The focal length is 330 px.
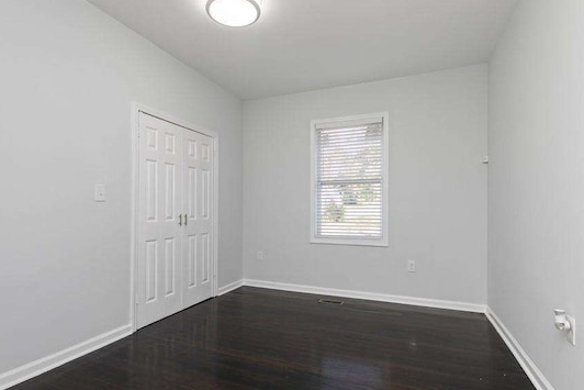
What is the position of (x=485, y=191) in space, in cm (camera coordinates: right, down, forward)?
(205, -3, 363)

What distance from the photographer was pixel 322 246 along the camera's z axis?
4290 millimetres

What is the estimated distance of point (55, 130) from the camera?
2.26 m

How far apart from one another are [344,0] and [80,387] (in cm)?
318

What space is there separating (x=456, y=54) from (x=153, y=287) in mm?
3757

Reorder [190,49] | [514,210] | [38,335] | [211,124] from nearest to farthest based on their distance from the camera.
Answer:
[38,335] < [514,210] < [190,49] < [211,124]

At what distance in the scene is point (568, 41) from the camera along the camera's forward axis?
1800 mm

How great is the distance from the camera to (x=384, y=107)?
4.06 m

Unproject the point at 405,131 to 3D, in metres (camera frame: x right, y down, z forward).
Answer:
(1.32, -0.74, 3.98)

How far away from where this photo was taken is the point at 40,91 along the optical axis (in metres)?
2.17

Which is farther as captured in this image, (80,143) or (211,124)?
(211,124)

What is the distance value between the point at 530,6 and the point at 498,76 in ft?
2.88

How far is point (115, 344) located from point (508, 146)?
3574 mm

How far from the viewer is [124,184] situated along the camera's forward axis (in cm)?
279

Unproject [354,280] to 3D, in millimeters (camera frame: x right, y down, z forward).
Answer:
(760, 1064, 4124)

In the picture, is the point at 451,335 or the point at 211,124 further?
the point at 211,124

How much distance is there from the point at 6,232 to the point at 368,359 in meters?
2.56

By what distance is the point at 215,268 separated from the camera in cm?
407

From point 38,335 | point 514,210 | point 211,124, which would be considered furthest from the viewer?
point 211,124

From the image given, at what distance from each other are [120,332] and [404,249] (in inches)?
121

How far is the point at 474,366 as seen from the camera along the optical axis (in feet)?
7.73

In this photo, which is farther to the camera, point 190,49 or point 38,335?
point 190,49

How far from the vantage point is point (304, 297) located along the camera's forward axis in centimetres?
410
